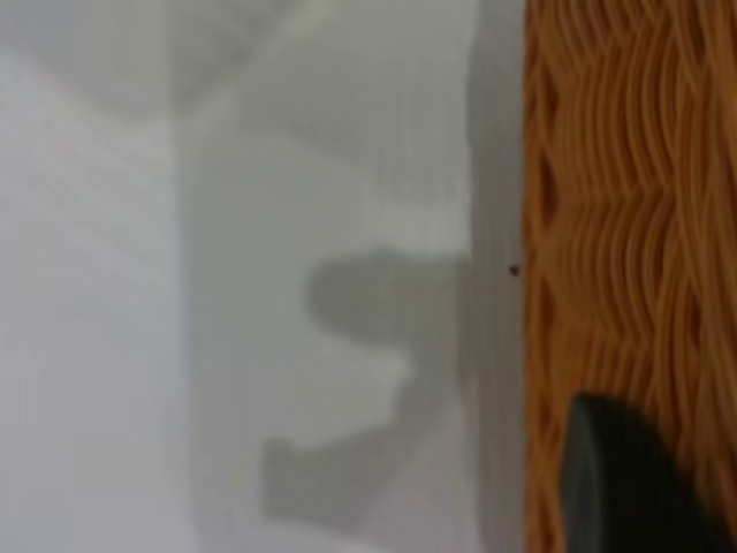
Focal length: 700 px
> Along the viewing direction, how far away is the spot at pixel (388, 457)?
The depth is 25.5 centimeters.
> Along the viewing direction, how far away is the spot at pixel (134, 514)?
The depth is 25.9 centimeters.
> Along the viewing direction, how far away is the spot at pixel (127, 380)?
The depth is 26.1 centimeters.
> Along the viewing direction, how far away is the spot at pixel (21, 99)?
The depth is 26.6 centimeters.
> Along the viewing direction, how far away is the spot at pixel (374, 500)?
The depth is 25.5 centimeters.
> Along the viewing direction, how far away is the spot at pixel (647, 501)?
The depth is 9.3 centimeters.
